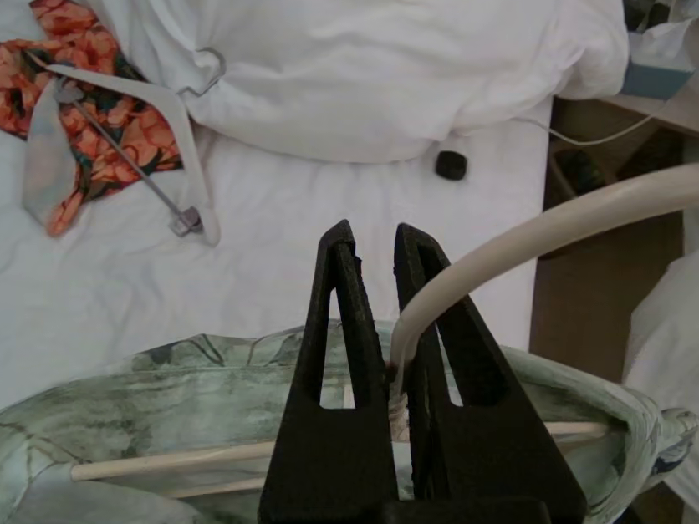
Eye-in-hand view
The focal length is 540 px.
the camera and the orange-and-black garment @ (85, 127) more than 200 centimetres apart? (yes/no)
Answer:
No.
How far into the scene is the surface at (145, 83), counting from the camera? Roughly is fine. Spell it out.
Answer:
Eighty-eight centimetres.
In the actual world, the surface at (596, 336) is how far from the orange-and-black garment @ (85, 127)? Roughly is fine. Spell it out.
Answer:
One hundred thirty-six centimetres.
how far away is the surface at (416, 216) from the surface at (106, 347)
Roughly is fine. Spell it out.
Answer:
Fifty-two centimetres.
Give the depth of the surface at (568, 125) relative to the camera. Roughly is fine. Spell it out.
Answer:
One hundred thirty-six centimetres.
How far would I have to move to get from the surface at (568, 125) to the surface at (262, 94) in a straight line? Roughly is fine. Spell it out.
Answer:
Eighty-six centimetres.
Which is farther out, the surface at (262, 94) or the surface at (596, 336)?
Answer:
The surface at (596, 336).
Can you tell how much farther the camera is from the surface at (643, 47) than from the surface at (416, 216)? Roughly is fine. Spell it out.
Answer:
Thirty centimetres.
